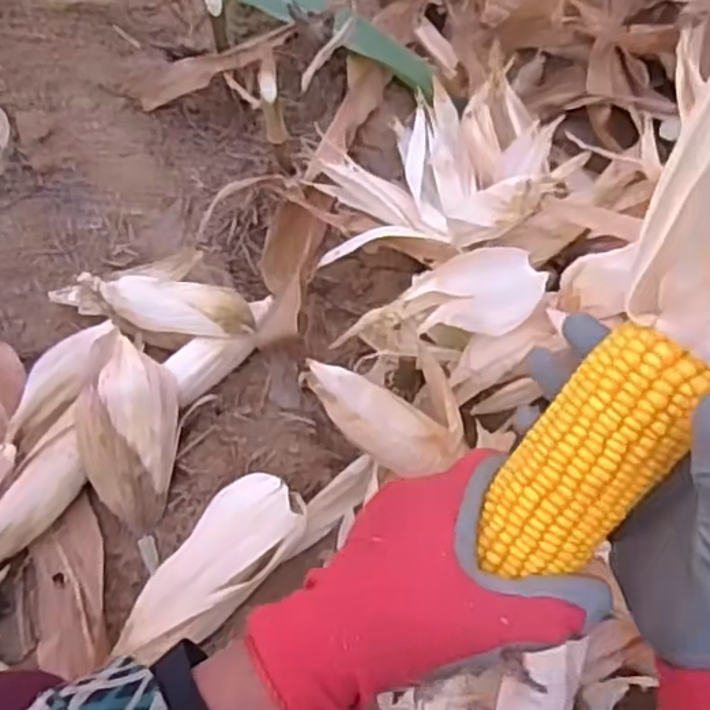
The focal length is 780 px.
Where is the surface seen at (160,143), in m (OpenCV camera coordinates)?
(-0.269, -0.291, 1.082)

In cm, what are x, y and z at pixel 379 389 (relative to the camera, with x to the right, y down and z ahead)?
(2.5, 3.4, 78.5)

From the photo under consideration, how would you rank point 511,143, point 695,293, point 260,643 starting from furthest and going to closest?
point 511,143 → point 260,643 → point 695,293

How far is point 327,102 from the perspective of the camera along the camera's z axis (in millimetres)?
1097

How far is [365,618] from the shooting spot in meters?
0.303

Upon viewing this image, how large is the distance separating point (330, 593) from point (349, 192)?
0.679 m

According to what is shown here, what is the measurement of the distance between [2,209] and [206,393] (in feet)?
1.317

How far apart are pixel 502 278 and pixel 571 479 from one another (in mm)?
551

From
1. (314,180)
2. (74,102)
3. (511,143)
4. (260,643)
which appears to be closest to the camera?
(260,643)

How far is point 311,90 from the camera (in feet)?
3.547

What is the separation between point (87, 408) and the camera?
79.9 cm

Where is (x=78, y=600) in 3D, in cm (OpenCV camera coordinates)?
(-28.1, 24.9, 79.5)

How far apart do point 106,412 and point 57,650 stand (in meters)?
0.238

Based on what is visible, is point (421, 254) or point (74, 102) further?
point (74, 102)

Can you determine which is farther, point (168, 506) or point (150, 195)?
point (150, 195)

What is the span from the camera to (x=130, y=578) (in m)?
0.805

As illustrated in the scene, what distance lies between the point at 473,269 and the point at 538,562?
0.538 m

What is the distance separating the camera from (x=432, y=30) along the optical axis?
3.763ft

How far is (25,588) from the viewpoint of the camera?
0.818 m

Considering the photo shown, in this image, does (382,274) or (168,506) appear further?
(382,274)

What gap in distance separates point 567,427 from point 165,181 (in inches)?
33.66

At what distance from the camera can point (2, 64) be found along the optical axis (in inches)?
44.54

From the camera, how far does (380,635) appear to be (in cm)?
29.7
